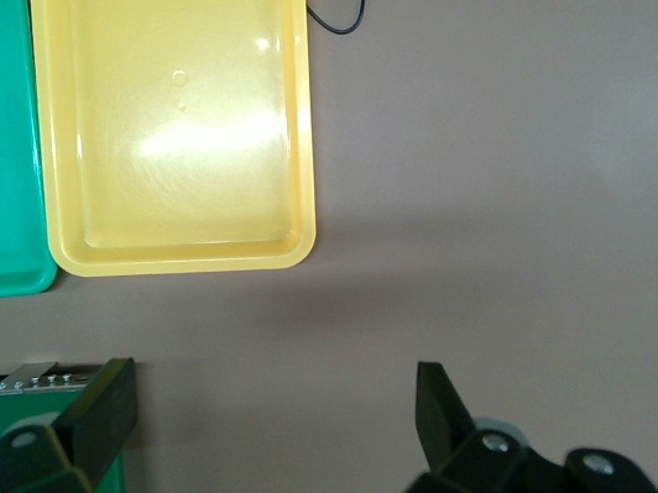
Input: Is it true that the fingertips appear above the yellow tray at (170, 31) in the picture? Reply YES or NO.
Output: NO.
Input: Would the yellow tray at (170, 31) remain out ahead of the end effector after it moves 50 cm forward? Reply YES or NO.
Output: NO.
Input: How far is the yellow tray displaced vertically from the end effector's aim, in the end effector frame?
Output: Up: 19.3 cm.
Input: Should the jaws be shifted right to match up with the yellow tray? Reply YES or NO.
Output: NO.
